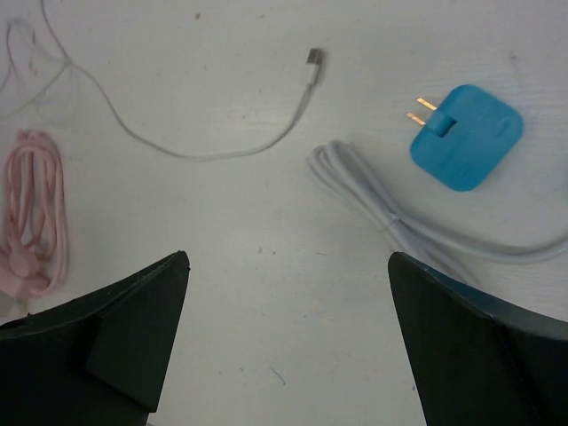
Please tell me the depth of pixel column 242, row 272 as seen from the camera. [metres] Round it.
Estimated at 0.36 m.

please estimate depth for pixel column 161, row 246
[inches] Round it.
It's 16 in away.

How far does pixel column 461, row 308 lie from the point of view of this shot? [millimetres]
Close to 86 mm.

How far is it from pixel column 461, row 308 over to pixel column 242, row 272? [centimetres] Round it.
About 29 cm, straight-line.

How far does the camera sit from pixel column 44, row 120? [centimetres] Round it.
Somewhere near 45 cm.

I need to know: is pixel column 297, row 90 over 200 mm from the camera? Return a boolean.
True

